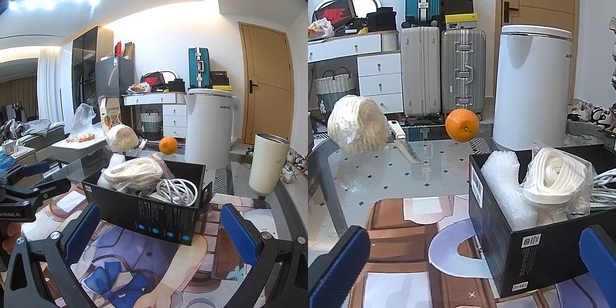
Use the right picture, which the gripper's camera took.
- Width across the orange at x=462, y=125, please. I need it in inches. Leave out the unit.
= 2.5
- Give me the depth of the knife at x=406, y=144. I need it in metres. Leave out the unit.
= 0.462
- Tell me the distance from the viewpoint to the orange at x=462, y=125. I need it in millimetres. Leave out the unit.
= 445
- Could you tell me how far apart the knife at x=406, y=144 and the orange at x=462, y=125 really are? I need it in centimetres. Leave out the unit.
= 11.3
